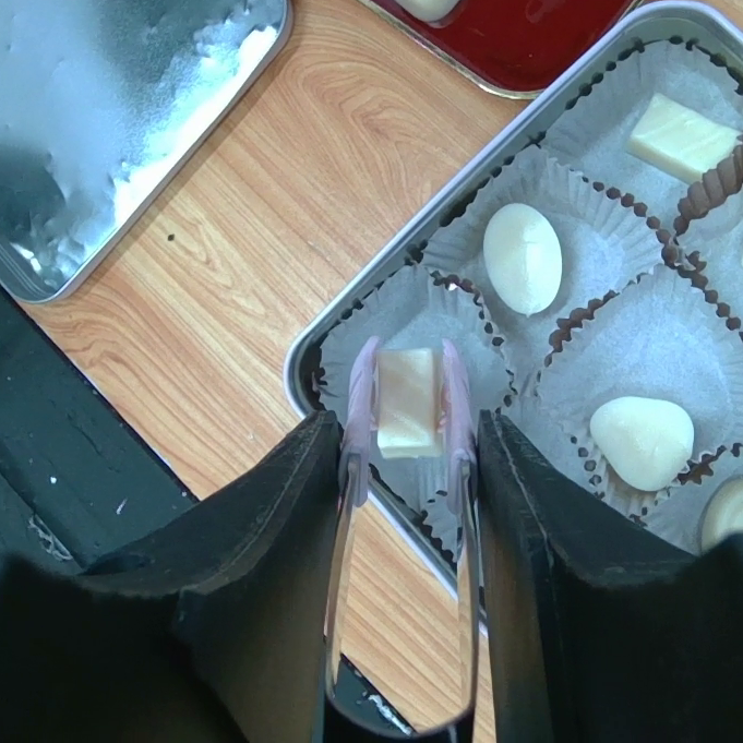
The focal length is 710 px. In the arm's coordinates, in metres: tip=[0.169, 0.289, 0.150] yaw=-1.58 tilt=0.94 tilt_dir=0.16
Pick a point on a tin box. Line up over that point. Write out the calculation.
Tin box: at (295, 380)
Where the gripper would land: (483, 403)
Error right in the picture ≈ -0.057 m
Error up in the picture ≈ 0.009 m
Picture right, in the arm's axes = (cos(yaw), sin(yaw)) = (cos(-1.58), sin(-1.58)) = (-0.009, -1.000)
Picture up, in the arm's axes = (-sin(yaw), cos(yaw)) = (1.000, -0.009)
Move = error right × picture right + error up × picture up = -0.057 × (-0.009, -1.000) + 0.009 × (1.000, -0.009) = (0.010, 0.057) m
Goal = tip + move = (0.169, 0.289) + (0.010, 0.057) = (0.179, 0.346) m
Length of the move = √(0.010² + 0.057²) = 0.058 m
Already lined up (within 0.02 m)? 0.058 ≥ 0.02, so no
